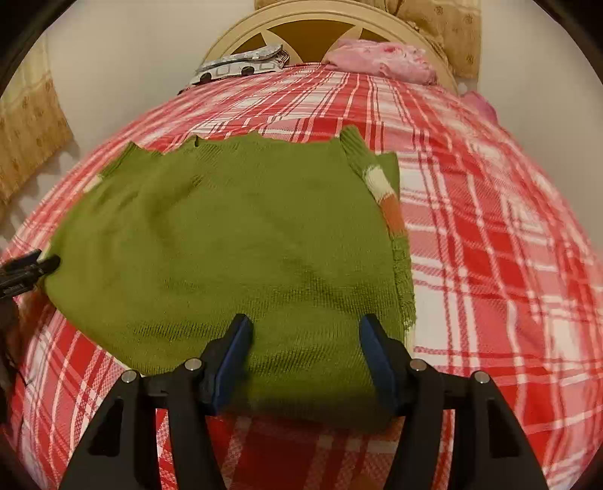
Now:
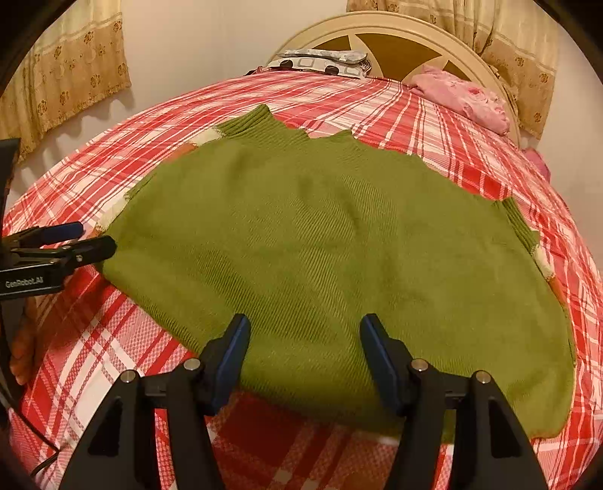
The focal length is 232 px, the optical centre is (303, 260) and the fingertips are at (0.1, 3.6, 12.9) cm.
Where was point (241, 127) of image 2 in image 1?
[115, 166]
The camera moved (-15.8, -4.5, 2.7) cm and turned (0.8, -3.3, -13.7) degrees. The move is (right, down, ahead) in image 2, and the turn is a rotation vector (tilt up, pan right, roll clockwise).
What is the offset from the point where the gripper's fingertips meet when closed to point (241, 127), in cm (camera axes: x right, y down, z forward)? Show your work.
Same point in image 1: (115, 166)
Lens distortion: too large to triangulate
Depth ≈ 23.6 cm
Right of the camera ≈ -7.3 cm
Down from the camera ≈ -15.8 cm
From the fingertips = (right, down, depth) - fingertips = (-7.3, -15.8, 23.6) - (0.1, 3.6, 12.9) = (-7.4, -19.4, 10.7) cm
Between the fingers? no
